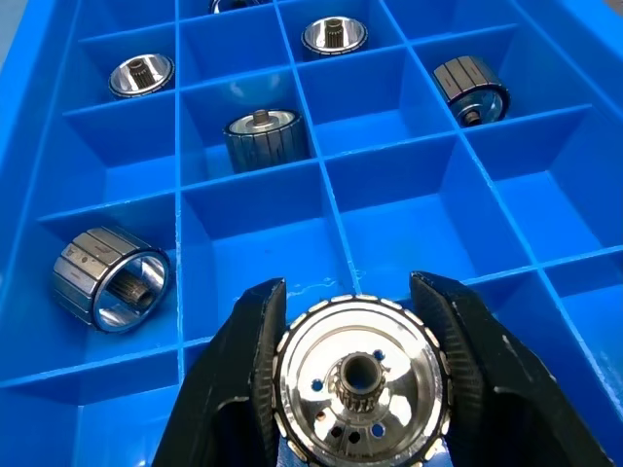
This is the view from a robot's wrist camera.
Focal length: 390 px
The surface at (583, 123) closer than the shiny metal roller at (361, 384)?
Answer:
No
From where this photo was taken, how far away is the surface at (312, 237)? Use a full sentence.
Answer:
The z-distance from the camera to the surface at (312, 237) is 0.159 meters.
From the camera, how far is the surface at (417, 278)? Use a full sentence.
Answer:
The surface at (417, 278) has a depth from the camera of 0.110 meters.
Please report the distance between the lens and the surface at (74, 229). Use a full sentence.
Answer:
The surface at (74, 229) is at a depth of 0.139 meters.
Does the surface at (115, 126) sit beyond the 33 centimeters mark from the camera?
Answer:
No
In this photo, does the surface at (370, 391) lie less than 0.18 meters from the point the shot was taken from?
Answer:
Yes
